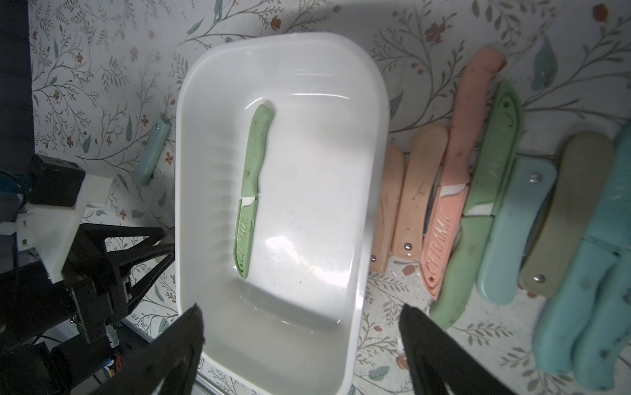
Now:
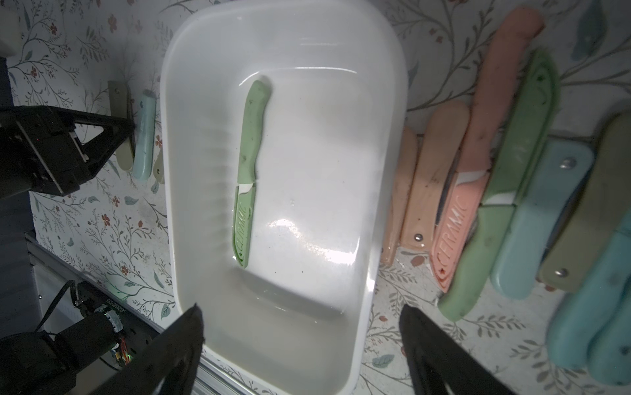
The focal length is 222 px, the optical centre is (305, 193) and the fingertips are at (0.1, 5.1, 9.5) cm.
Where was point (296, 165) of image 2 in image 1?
[295, 180]
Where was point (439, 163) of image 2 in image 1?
[424, 178]
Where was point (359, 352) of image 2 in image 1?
[351, 357]
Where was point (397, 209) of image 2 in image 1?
[388, 220]
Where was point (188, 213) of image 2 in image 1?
[194, 223]
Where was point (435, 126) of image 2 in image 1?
[419, 145]
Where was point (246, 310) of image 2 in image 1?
[245, 320]
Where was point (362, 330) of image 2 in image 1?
[354, 334]
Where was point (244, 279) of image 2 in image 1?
[244, 290]
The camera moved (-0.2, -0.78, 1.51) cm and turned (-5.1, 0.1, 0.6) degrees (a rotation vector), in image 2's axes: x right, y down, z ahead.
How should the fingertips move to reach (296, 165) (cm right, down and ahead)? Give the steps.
Match in image 1: (295, 180)
Lens distortion: small
With the camera's turn undone = (295, 180) rotated by (5.1, -0.1, -0.6) degrees = (294, 160)
Disparity in y = 160 - 165 = -5 px, too small to triangulate
Depth by eye: about 19.8 cm
Right of the camera: about -0.9 cm
Down from the camera: about -2.3 cm
From the fingertips = (right, down, depth) - fingertips = (-0.9, -2.3, 19.8) - (0.1, 5.1, 9.5) = (-1.0, -7.4, 10.3) cm
Between the fingers? no
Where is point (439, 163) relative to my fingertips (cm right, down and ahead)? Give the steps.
Match in image 1: (424, 178)
Lens distortion: small
With the camera's turn undone = (424, 178) rotated by (5.1, -0.1, -0.6) degrees = (424, 157)
Disparity in x = 424 - 439 = -15 px
Pixels from centre = 424 - 305 = 119 px
Depth = (focal length * move right - pixels from centre * move ahead) / disparity = (222 * (-0.2) - 119 * 1.51) / (-15) = (-44.4 - 179.69) / (-15) = -224.09 / (-15) = 14.9 cm
Right of the camera = (x - centre x) * depth / focal length = (439 - 305) * 14.9 / 222 = 9.0 cm
Down from the camera = (y - centre y) * depth / focal length = (163 - 193) * 14.9 / 222 = -2.0 cm
From the fingertips = (right, down, depth) - fingertips = (9.0, -2.0, 14.9) - (0.1, 5.1, 9.5) = (8.9, -7.1, 5.4) cm
Between the fingers? no
